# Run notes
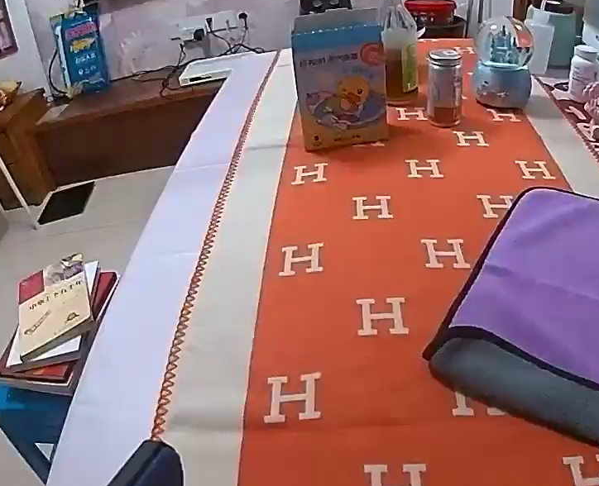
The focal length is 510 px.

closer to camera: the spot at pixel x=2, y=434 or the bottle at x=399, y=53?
bottle at x=399, y=53
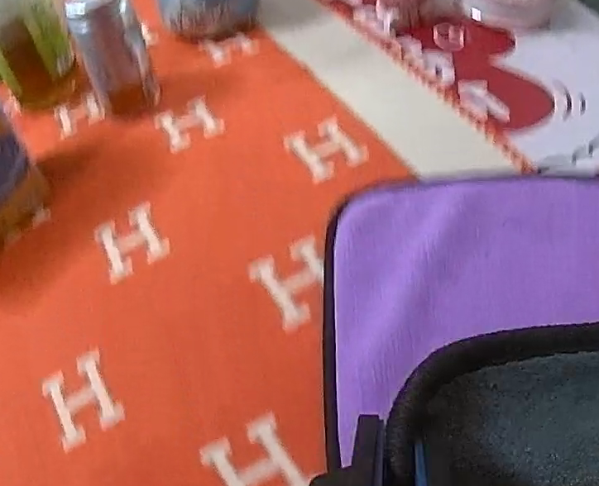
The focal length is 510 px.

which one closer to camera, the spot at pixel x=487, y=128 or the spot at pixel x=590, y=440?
spot at pixel x=590, y=440
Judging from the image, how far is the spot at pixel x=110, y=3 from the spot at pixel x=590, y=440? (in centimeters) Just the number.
38.5
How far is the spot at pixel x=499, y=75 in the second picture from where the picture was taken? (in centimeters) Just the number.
39.6
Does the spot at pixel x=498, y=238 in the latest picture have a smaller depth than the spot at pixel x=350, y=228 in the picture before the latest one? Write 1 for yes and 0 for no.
1
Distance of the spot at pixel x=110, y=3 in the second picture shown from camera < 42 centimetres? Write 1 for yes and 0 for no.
1
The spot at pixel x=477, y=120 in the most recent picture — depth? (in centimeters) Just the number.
36.4
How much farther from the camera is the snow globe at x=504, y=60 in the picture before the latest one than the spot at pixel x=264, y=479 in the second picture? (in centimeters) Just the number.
50.8
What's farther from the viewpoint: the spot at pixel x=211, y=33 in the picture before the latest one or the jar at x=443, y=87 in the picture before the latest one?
spot at pixel x=211, y=33 in the picture before the latest one
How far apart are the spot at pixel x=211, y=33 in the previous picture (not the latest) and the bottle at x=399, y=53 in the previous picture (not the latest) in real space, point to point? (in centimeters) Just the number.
183.4
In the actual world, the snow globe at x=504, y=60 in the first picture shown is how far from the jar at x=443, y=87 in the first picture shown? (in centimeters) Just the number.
14.2
